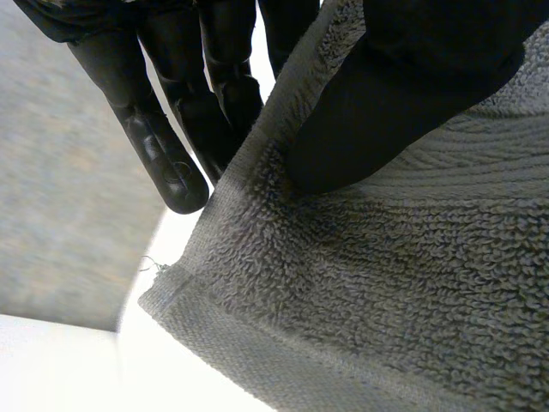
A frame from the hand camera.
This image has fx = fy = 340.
> Which is more close to camera, pixel 7,154 or pixel 126,322?
Pixel 7,154
> Pixel 5,99 — depth?
45.3 cm
> Work out how far pixel 14,330 is from the camera's viewpoint.
47.3 cm
> Would pixel 102,152 be more than 40 cm from the camera in this shot?
Yes
> Pixel 15,135 — depth?
46.5 cm
> Please give distance of pixel 126,322 from pixel 7,154.
29.9 cm
> Pixel 31,104 — depth?
46.7 cm
> How far are pixel 5,99 and pixel 102,152 from each other?
13.3 cm
